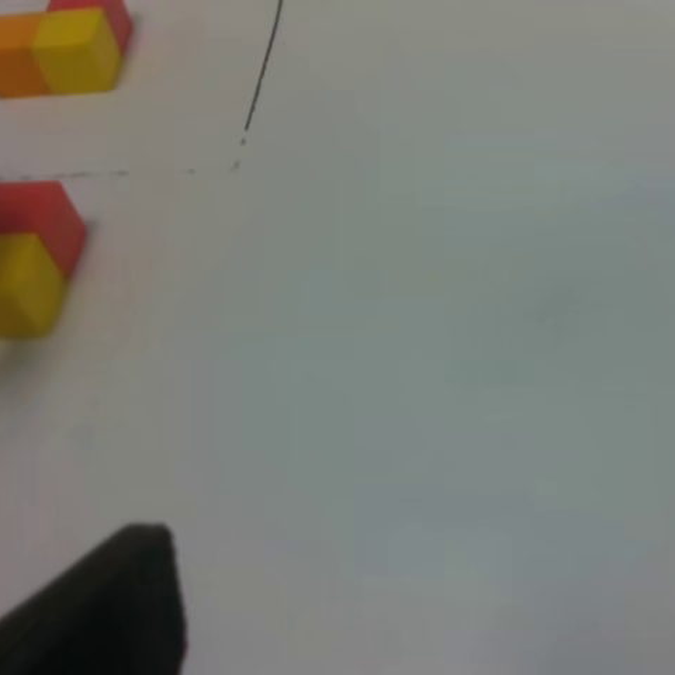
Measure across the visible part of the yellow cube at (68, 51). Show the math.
True size ≈ 5.1 cm
Opposite edges: (34, 55), (117, 47)
Size in pixels = √((117 - 34)² + (55 - 47)²) = 83 px
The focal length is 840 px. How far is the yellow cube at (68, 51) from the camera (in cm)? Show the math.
Depth = focal length × true size / size in pixels = 840 × 5.1 / 83 = 51.6 cm
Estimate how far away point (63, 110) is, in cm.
55.8
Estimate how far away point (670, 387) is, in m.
0.397
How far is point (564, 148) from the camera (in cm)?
50.0
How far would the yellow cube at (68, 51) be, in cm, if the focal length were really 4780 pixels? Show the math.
Depth = focal length × true size / size in pixels = 4780 × 5.1 / 83 = 293.7 cm
